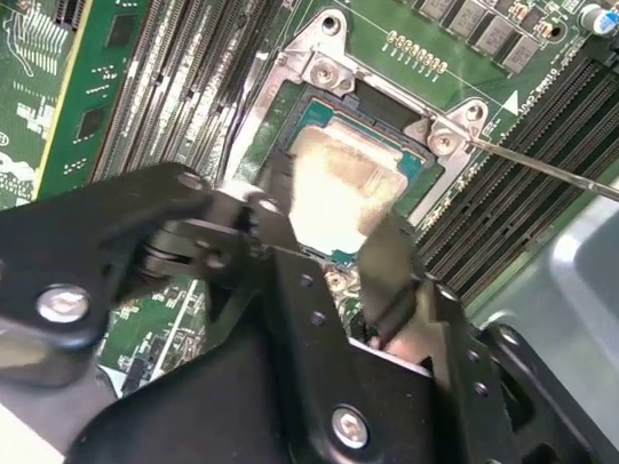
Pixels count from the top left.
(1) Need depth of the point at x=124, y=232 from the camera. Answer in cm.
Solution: 8 centimetres
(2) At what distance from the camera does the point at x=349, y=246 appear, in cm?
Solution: 17 centimetres
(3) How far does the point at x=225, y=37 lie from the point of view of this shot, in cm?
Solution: 14 centimetres
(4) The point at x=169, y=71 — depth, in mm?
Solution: 142 millimetres
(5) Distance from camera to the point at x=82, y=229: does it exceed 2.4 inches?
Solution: yes
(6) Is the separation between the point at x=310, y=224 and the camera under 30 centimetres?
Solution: yes
